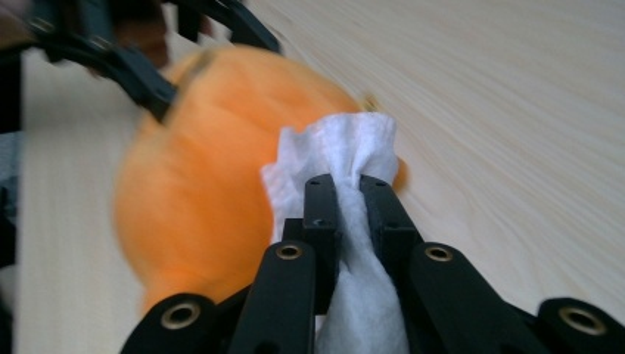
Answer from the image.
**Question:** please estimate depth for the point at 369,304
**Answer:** 6.9 cm

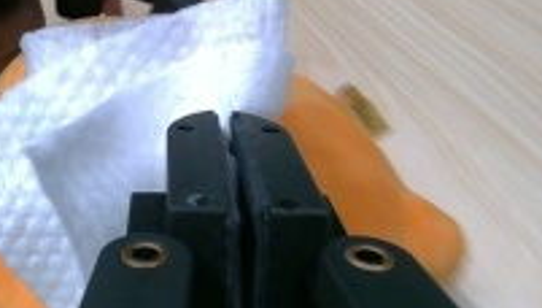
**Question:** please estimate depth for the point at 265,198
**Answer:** 7.8 cm

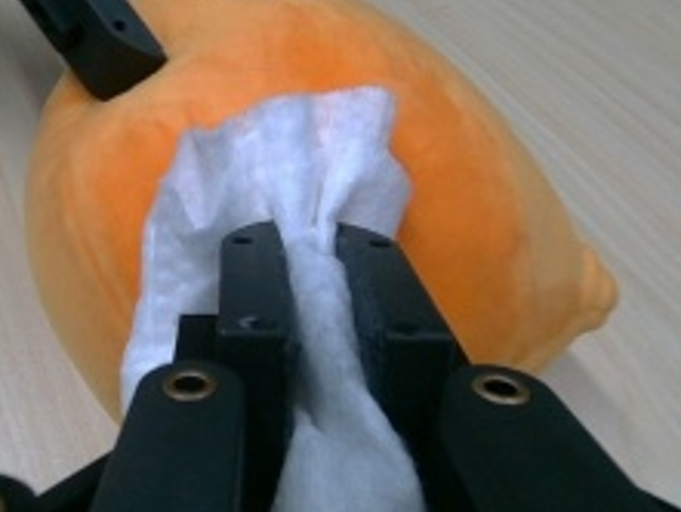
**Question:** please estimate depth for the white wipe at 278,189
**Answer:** 11.2 cm

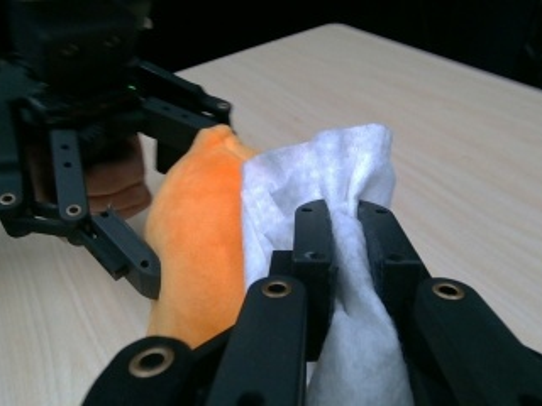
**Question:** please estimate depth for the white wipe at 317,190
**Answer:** 11.9 cm

